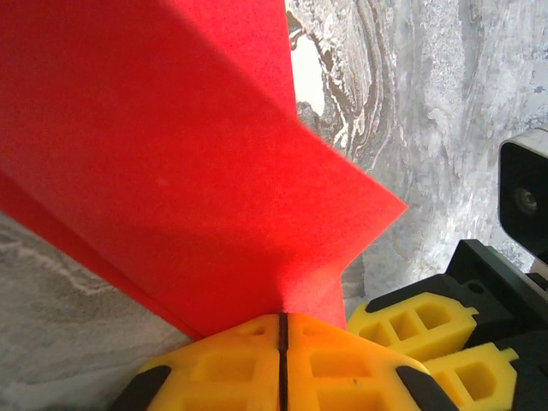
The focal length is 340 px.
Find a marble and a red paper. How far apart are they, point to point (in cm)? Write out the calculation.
Marble: pixel (415, 87), depth ≈ 14.8 cm
Red paper: pixel (149, 158), depth ≈ 5.5 cm
Difference in the image plane ≈ 9.3 cm
Depth difference = 14.8 - 5.5 = 9.3 cm
Total distance = sqrt(difference in the image plane^2 + depth difference^2) = sqrt(9.3^2 + 9.3^2) = 13.2 cm
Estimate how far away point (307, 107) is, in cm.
9.0
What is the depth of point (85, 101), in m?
0.046
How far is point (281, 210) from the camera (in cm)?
7.7
